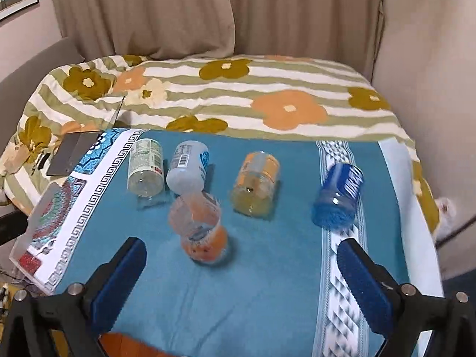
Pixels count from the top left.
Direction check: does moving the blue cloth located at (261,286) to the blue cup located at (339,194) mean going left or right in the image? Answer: right
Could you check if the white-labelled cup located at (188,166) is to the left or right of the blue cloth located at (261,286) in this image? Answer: left
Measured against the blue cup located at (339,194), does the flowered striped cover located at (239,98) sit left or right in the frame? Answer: left
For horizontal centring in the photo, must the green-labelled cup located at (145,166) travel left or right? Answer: right
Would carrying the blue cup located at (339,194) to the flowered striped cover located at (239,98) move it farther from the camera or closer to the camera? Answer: farther
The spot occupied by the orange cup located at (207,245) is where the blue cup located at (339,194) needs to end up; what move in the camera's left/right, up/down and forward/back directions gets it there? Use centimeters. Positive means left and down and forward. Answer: [17.0, 5.6, -3.0]
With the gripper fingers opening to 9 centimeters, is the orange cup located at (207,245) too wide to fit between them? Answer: nope
